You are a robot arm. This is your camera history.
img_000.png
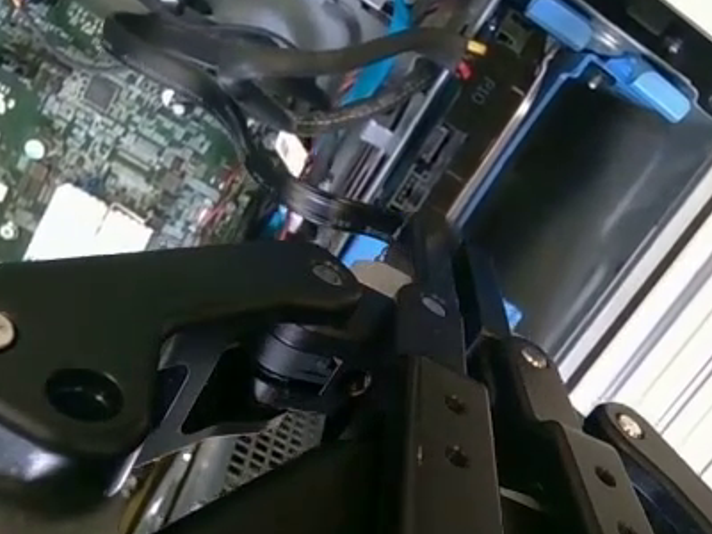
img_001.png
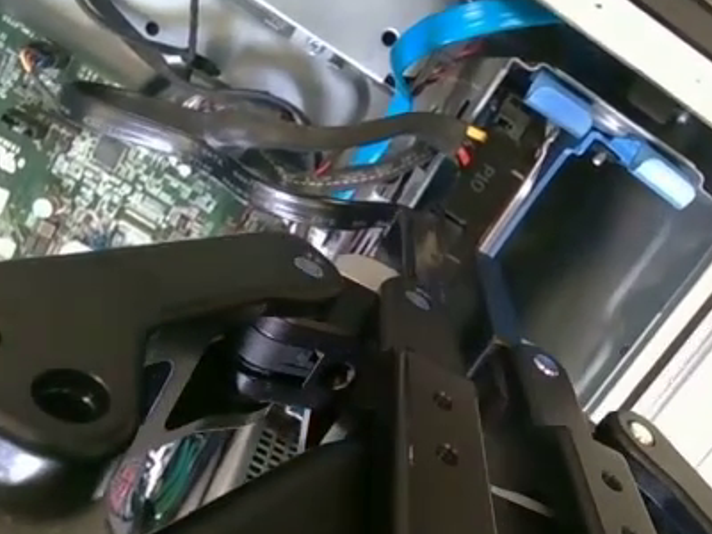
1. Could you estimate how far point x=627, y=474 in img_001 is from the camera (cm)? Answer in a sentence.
Relative to the camera, point x=627, y=474 in img_001 sits at a depth of 9.6 centimetres.
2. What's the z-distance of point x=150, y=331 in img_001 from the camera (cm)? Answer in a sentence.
Measured from the camera, point x=150, y=331 in img_001 is 8.6 centimetres away.
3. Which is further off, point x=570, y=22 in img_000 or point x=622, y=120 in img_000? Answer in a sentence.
Out of point x=570, y=22 in img_000 and point x=622, y=120 in img_000, the one further from the camera is point x=622, y=120 in img_000.
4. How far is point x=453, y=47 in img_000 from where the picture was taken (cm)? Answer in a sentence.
The depth at point x=453, y=47 in img_000 is 17.7 centimetres.
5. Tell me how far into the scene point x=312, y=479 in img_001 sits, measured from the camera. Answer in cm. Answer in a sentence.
The camera sees point x=312, y=479 in img_001 at a depth of 8.3 centimetres.
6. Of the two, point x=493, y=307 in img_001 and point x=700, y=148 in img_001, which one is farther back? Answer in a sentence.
Between point x=493, y=307 in img_001 and point x=700, y=148 in img_001, the object deeper in the scene is point x=700, y=148 in img_001.
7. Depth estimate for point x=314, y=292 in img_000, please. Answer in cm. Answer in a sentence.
From where the picture was taken, point x=314, y=292 in img_000 is about 10.8 centimetres away.
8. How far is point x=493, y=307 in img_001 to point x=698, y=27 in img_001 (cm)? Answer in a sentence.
The distance separating point x=493, y=307 in img_001 and point x=698, y=27 in img_001 is roughly 7.6 centimetres.
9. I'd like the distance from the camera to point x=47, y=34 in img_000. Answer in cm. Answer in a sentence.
From the lens, point x=47, y=34 in img_000 is about 31.0 centimetres away.
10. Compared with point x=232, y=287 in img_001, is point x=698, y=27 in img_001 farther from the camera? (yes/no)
Yes.
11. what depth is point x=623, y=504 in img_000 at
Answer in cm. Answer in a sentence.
As far as I can tell, point x=623, y=504 in img_000 is 8.6 centimetres from the camera.
